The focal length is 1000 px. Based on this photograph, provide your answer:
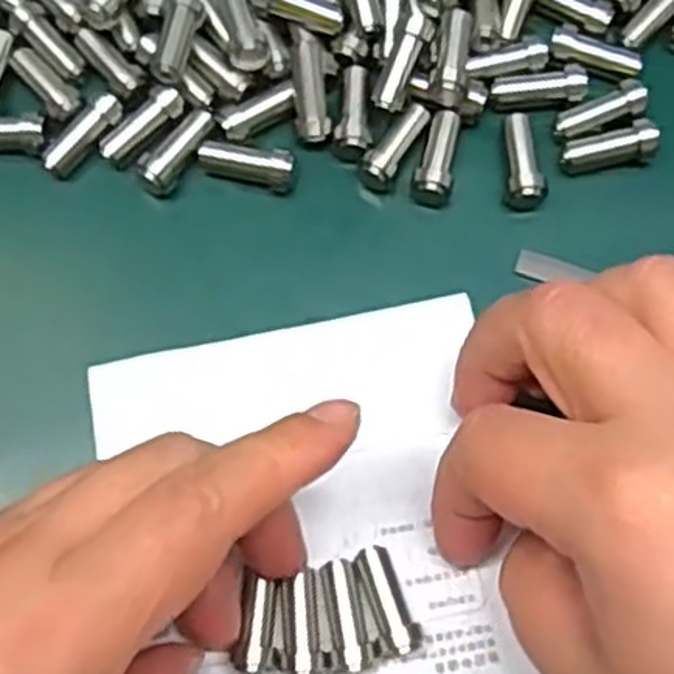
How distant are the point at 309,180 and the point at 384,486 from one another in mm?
90

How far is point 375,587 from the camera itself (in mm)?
245

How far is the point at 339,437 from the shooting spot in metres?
0.211

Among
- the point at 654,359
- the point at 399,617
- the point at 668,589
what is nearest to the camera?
the point at 668,589

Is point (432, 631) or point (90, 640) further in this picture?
point (432, 631)

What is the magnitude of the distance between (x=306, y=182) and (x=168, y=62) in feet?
0.164

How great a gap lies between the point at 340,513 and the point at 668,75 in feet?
0.521

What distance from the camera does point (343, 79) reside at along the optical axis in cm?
28.3

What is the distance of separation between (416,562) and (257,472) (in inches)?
2.97

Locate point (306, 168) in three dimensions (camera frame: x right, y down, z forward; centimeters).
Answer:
(-0.9, -4.8, 28.5)

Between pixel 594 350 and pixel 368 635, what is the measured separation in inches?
3.64

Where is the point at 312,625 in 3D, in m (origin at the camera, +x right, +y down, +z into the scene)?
(-0.006, 0.070, 0.242)

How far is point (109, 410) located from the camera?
0.267m

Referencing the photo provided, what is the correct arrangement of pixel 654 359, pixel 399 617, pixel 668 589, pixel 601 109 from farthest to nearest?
pixel 601 109 → pixel 399 617 → pixel 654 359 → pixel 668 589

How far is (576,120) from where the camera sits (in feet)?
0.910

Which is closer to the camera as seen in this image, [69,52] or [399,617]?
[399,617]

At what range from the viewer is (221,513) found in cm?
19.0

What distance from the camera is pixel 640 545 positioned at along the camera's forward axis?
177mm

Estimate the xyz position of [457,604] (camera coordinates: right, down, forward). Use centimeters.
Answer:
(3.0, 6.7, 24.9)

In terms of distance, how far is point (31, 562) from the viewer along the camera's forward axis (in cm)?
18.4

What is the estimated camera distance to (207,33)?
0.948ft

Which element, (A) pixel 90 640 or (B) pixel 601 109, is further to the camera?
(B) pixel 601 109

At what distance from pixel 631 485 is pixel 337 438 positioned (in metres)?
0.062
